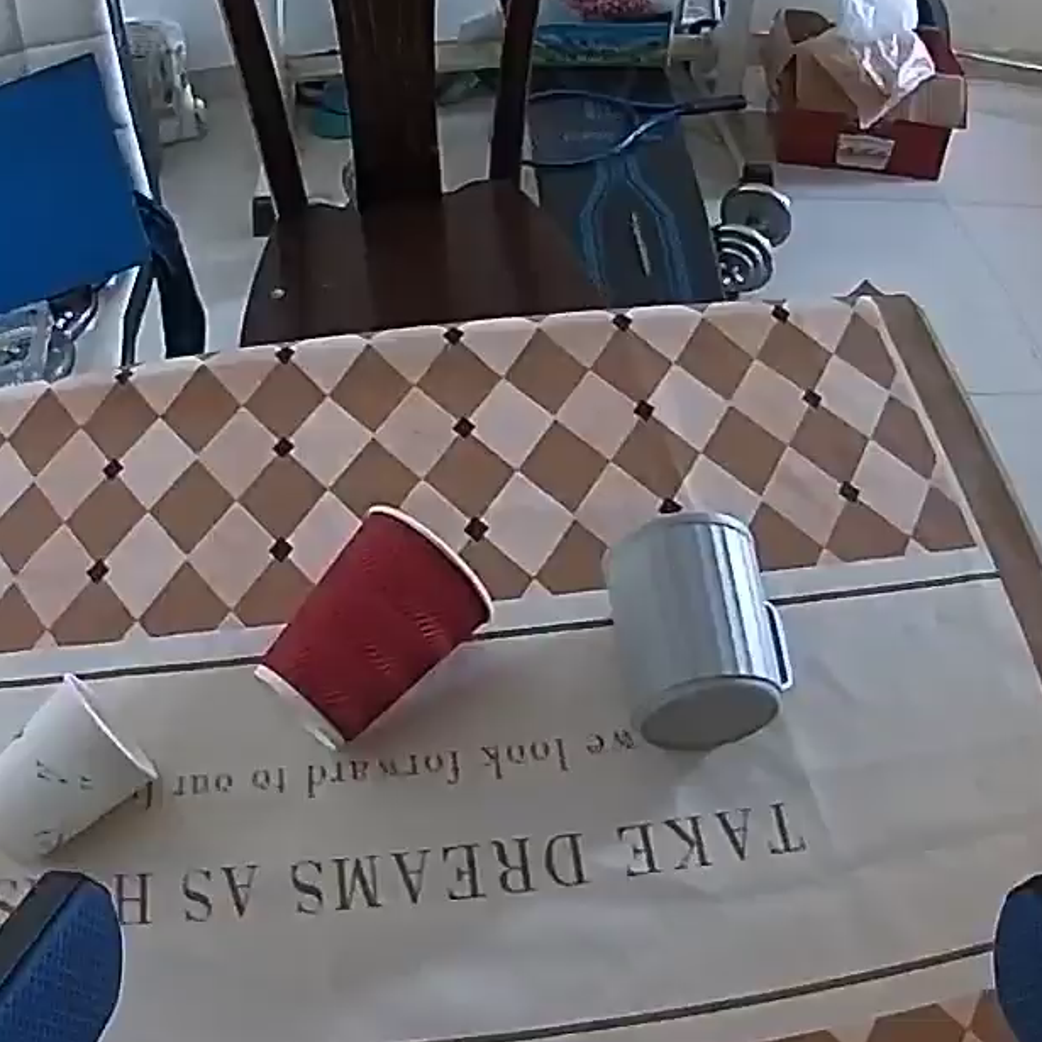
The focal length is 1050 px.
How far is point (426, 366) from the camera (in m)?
0.73
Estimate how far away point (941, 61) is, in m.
1.97
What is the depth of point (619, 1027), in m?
0.48
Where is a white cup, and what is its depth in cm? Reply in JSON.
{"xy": [72, 764], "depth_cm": 48.9}
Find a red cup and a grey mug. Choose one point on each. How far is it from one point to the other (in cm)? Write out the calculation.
Red cup: pixel (392, 604), depth ≈ 53.4 cm
Grey mug: pixel (693, 619), depth ≈ 52.5 cm
Offset in the image plane ≈ 15.4 cm
Depth offset = 53.4 − 52.5 = 0.9 cm
Distance = √(offset in the image plane² + depth offset²) = √(15.4² + 0.9²) = 15.4 cm
